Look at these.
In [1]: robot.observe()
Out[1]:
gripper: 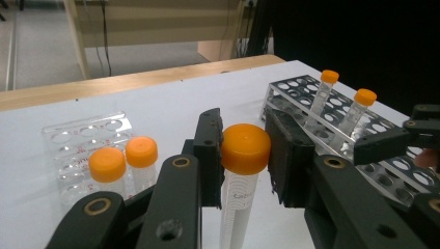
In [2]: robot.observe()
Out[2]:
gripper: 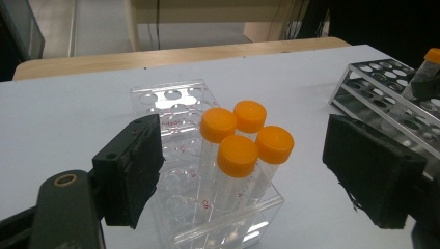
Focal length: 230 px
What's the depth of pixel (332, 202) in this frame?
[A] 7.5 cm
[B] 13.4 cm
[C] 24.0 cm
C

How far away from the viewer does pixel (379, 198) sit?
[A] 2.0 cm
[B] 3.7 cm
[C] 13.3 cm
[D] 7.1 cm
D

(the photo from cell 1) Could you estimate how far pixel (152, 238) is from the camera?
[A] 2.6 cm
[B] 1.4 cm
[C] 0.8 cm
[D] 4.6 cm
D

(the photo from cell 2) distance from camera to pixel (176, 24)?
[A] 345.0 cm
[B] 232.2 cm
B

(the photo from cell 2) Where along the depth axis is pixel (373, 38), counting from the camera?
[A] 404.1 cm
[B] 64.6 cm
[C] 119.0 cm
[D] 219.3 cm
C

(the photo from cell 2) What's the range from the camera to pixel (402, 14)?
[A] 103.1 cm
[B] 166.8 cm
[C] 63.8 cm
A

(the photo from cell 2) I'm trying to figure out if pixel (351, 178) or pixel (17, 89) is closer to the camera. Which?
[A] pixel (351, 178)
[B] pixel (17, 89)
A

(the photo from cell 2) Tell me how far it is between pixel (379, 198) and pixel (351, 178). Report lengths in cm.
1.3 cm

